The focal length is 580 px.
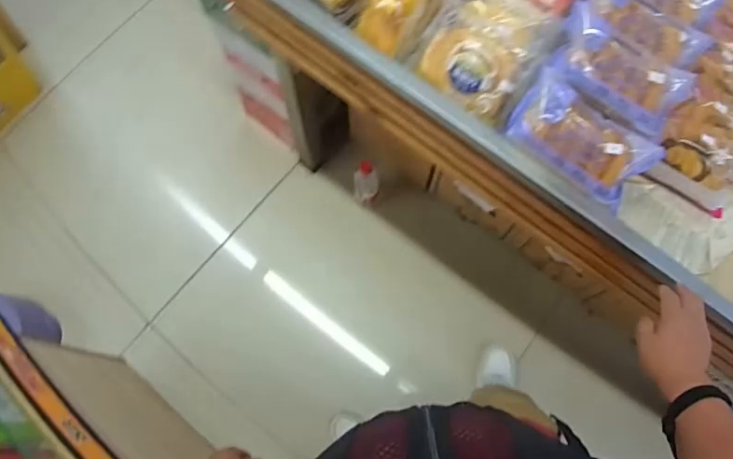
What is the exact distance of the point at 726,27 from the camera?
0.744 m

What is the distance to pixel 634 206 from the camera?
2.519 ft

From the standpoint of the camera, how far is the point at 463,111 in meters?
0.746

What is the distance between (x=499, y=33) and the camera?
707 millimetres

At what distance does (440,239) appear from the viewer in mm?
1497

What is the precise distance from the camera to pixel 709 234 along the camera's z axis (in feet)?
2.430

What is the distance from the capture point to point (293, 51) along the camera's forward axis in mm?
920

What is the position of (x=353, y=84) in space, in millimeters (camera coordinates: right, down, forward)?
(-20, -220, 855)

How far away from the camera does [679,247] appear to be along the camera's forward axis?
732mm

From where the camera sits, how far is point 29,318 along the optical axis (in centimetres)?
124.7
